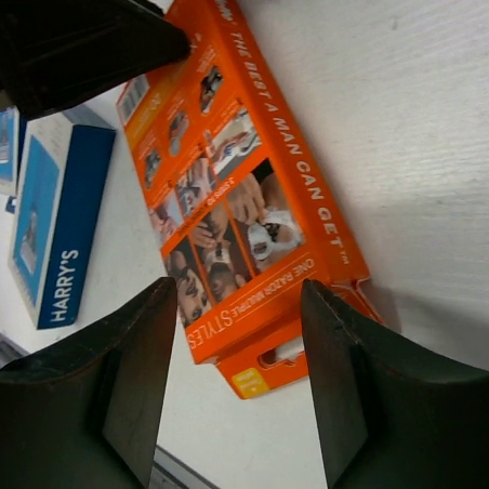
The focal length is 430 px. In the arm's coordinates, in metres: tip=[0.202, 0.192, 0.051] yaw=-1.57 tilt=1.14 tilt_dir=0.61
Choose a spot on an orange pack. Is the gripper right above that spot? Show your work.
Orange pack: at (249, 224)
Going straight down, the gripper lands at: (283, 275)
Gap right in the picture ≈ -0.020 m
Gap up in the picture ≈ 0.020 m
Picture right, in the arm's axes = (cos(yaw), sin(yaw)) = (cos(-1.57), sin(-1.57)) = (0.001, -1.000)
Picture up, in the arm's axes = (-sin(yaw), cos(yaw)) = (1.000, 0.001)
Move = gap right · picture right + gap up · picture up = -0.020 · (0.001, -1.000) + 0.020 · (1.000, 0.001) = (0.020, 0.020) m
New position = tip + move = (0.202, 0.192) + (0.020, 0.020) = (0.222, 0.212) m
Length of the move = √(0.020² + 0.020²) = 0.028 m
Lined up (within 0.02 m)? 0.028 ≥ 0.02, so no
